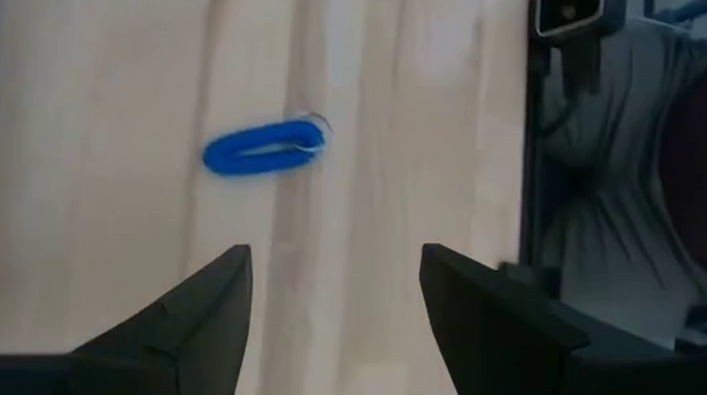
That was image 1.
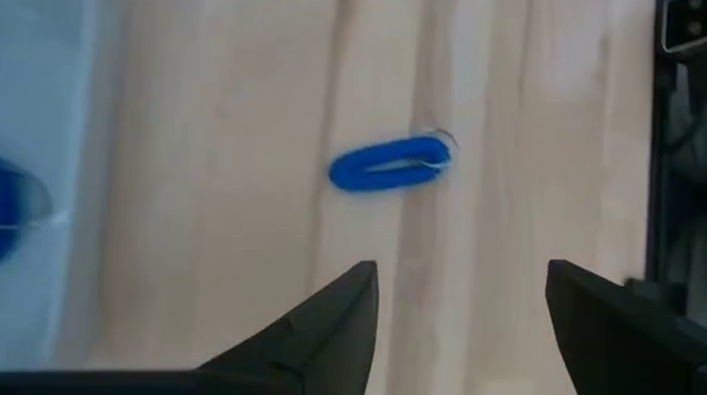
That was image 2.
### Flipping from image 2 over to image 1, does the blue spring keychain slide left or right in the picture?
left

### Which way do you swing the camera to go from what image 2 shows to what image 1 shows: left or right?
right

